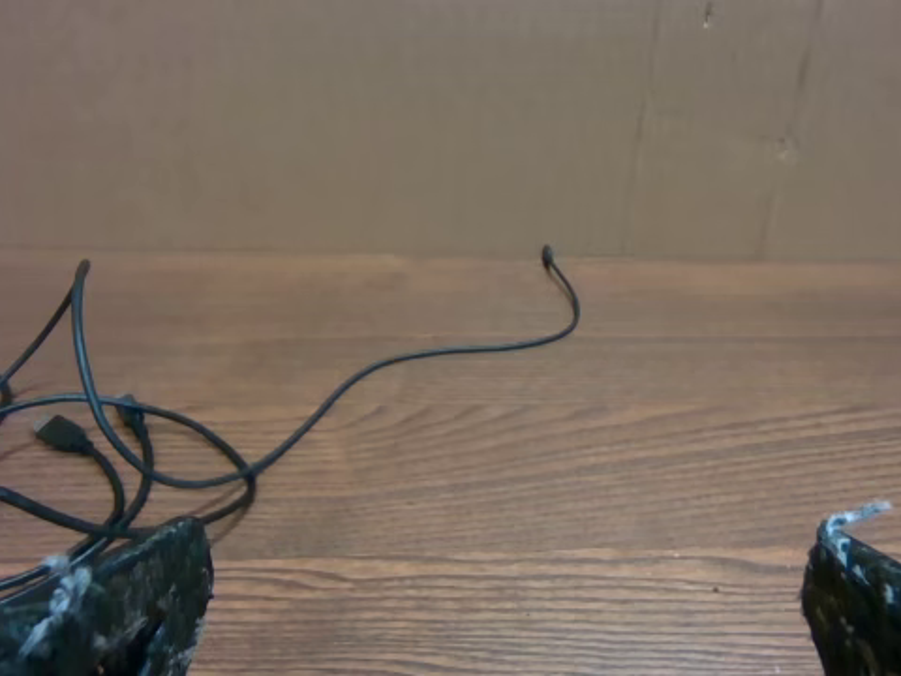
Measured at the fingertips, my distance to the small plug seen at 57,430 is 37.5 centimeters.
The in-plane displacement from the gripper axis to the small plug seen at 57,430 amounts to 27.0 centimeters to the left and 13.2 centimeters down.
